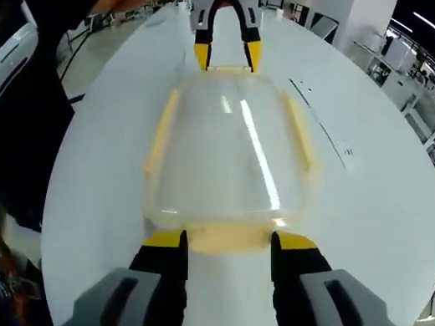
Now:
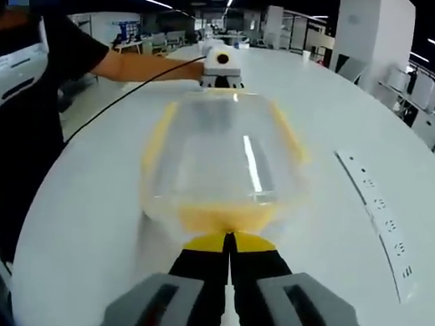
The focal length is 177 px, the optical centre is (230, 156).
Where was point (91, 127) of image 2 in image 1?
[106, 74]
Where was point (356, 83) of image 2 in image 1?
[330, 41]
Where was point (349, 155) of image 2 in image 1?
[300, 81]
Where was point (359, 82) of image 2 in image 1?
[333, 40]
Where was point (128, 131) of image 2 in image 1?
[141, 71]
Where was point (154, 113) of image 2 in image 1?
[157, 58]
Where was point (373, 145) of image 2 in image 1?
[324, 79]
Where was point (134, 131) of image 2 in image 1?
[146, 70]
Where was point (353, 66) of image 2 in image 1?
[325, 24]
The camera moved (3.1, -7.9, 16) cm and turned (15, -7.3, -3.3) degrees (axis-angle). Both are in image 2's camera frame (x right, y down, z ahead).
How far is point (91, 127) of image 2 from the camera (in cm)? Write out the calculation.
Match in image 1: (106, 74)
Lens distortion: too large to triangulate
Depth by eye ≈ 32.7 cm
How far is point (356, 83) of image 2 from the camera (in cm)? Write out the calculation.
Match in image 1: (330, 41)
Lens distortion: too large to triangulate
Depth by eye ≈ 199.3 cm
